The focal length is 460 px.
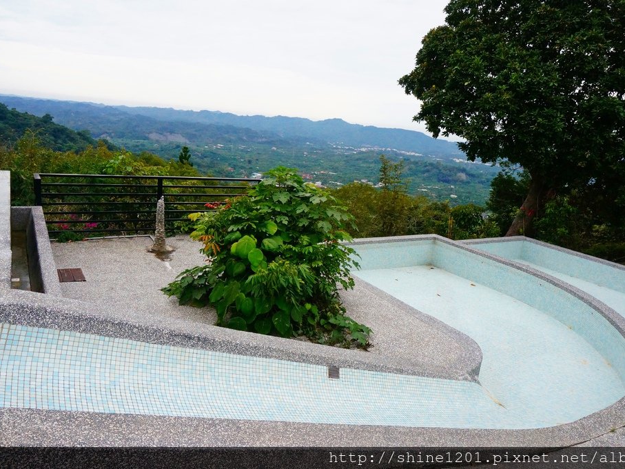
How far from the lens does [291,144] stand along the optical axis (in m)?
52.0

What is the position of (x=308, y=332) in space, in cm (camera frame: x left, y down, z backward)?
(3, 68, -316)

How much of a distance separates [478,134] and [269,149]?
37.8 meters

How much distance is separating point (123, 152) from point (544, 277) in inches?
226

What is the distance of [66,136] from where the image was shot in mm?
15335

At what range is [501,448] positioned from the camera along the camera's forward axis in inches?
79.7

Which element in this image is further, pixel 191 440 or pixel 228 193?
pixel 228 193

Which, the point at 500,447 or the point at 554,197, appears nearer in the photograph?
the point at 500,447

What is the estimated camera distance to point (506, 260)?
18.1 feet

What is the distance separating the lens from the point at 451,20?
346 inches

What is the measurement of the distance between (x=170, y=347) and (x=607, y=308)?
12.9 feet

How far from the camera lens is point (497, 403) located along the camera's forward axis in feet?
9.80

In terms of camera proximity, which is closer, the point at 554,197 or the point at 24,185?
the point at 24,185

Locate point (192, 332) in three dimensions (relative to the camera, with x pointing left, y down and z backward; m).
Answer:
(0.57, 0.46, -2.15)

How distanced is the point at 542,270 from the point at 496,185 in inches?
174

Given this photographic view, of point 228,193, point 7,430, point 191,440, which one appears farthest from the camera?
point 228,193

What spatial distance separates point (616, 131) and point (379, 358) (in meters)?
6.48

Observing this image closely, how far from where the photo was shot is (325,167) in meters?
27.8

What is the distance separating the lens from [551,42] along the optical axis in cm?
728

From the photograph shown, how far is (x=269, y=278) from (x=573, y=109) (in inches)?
247

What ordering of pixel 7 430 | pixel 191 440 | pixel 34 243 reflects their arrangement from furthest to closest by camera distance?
pixel 34 243, pixel 191 440, pixel 7 430

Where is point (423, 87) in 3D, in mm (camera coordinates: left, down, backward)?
(-2104, -2782, -8744)

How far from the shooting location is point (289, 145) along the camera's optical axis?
5055cm
